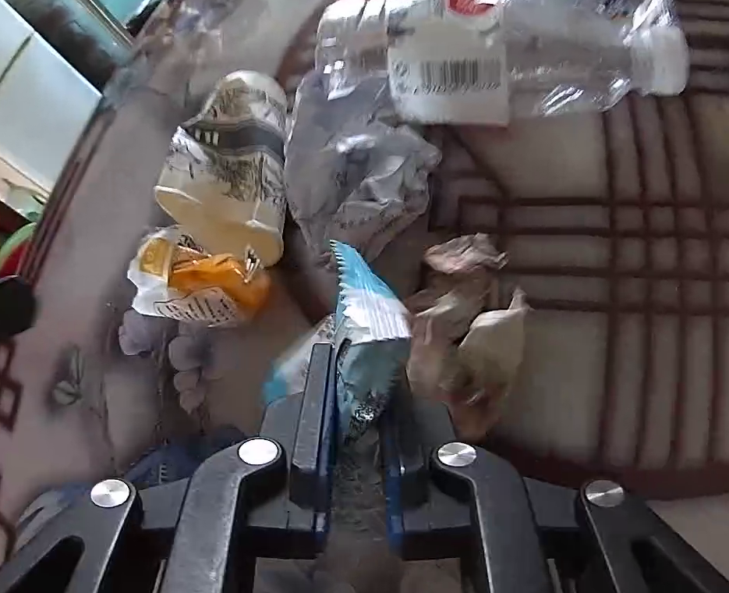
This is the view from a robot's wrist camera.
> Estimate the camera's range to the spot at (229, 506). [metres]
0.069 m
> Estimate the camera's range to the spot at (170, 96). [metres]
0.336 m
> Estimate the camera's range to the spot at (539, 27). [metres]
0.170 m
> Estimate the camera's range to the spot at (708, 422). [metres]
0.136 m
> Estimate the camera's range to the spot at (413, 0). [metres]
0.187 m
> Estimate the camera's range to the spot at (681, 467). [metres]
0.135 m
